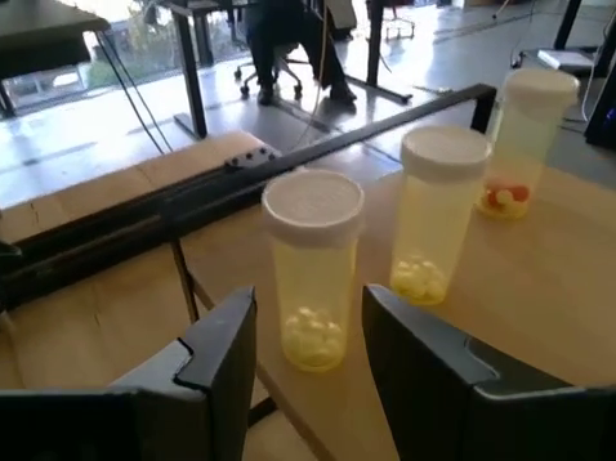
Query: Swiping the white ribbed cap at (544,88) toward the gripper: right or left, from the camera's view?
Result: left
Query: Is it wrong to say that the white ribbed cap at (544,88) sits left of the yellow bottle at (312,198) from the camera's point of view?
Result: yes
